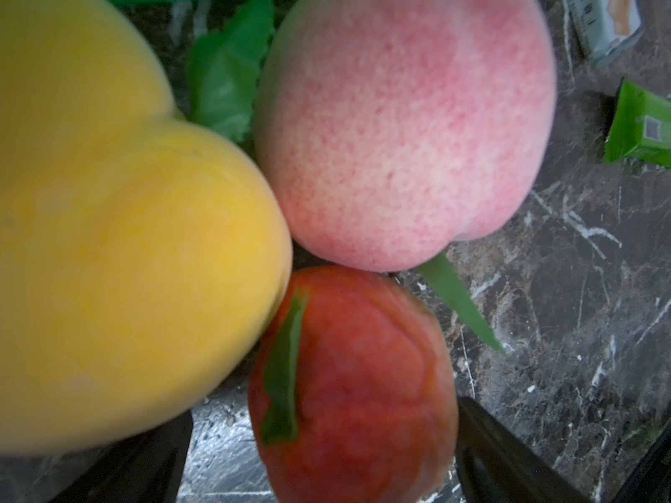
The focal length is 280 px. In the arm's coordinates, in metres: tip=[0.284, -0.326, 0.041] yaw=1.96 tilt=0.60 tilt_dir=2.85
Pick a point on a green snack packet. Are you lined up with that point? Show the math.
Green snack packet: pixel (646, 127)
Going straight down, the gripper lands at: (318, 410)
Gap right in the picture ≈ 0.256 m
Gap up in the picture ≈ 0.129 m
Picture right, in the arm's axes = (cos(yaw), sin(yaw)) = (cos(1.96), sin(1.96)) = (-0.379, 0.925)
Picture up, in the arm's axes = (-sin(yaw), cos(yaw)) = (-0.925, -0.379)
Move = gap right × picture right + gap up × picture up = 0.256 × (-0.379, 0.925) + 0.129 × (-0.925, -0.379) = (-0.216, 0.188) m
Target = tip + move = (0.284, -0.326) + (-0.216, 0.188) = (0.068, -0.138) m
Distance to move = √((-0.216)² + 0.188²) = 0.286 m
Lined up (within 0.02 m)? 0.286 ≥ 0.02, so no
